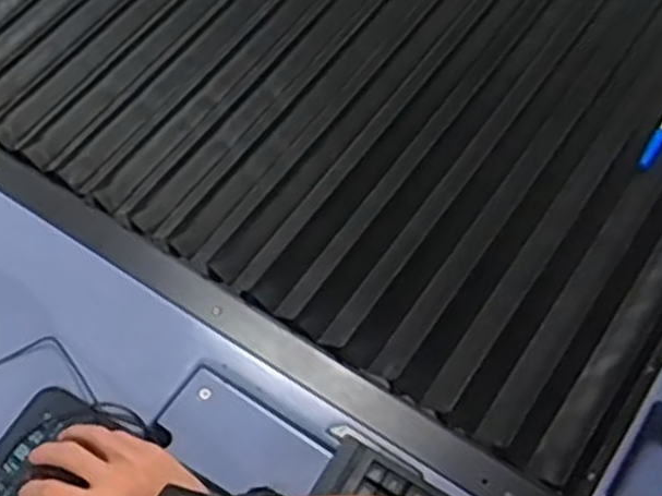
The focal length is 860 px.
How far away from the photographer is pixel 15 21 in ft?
3.070

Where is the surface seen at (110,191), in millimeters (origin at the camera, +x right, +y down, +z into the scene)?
(-208, -54, 802)

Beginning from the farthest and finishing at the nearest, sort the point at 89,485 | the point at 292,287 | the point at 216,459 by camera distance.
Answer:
1. the point at 292,287
2. the point at 216,459
3. the point at 89,485

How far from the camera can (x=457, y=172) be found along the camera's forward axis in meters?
0.833

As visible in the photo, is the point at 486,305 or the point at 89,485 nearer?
the point at 89,485

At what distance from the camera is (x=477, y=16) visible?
903mm

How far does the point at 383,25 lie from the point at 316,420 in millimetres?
450

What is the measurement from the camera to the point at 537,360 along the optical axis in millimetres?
748

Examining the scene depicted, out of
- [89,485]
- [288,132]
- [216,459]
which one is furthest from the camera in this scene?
[288,132]

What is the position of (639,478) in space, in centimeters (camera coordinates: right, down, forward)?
(23.9, 18.0, 69.0)

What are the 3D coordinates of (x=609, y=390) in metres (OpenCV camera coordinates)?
(0.228, 0.118, 0.730)

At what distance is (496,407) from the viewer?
70.5 centimetres

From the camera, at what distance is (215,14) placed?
3.058ft

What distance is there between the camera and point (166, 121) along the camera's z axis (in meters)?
0.854

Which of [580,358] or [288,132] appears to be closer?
[580,358]

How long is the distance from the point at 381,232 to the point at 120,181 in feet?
0.824

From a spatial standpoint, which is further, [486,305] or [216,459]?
[486,305]

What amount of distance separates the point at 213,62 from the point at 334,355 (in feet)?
1.160

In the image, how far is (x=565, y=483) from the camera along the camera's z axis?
2.214 feet

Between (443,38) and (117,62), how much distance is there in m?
0.340

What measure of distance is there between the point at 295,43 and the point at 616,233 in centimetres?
37.0

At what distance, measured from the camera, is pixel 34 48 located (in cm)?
91.6

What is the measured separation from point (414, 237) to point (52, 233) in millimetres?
332
